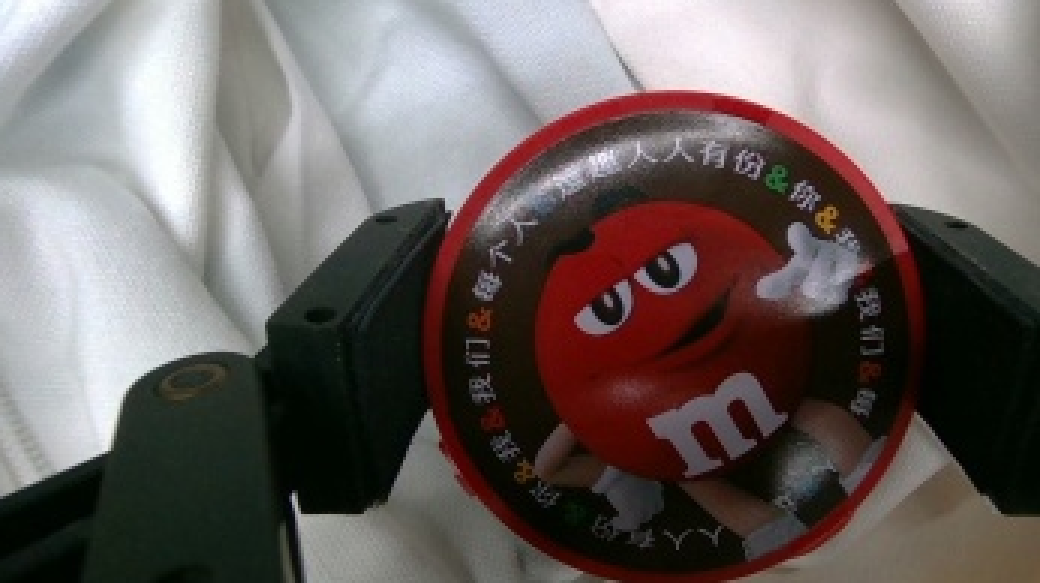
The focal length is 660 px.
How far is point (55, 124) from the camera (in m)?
0.118
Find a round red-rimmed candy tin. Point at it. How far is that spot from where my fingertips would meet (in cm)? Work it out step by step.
Where the fingertips would meet: at (677, 258), depth ≈ 11.2 cm
Round red-rimmed candy tin: at (674, 308), depth ≈ 7.3 cm
Ahead = object depth - fingertip depth = 7.3 - 11.2 = -3.9 cm
Right of the fingertips ≈ -0.4 cm
Down from the fingertips ≈ 0.5 cm
Distance = √(ahead² + right² + down²) = √((-3.9)² + (-0.4)² + 0.5²) = 4.0 cm
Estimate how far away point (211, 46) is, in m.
0.124
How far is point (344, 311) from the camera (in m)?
0.070
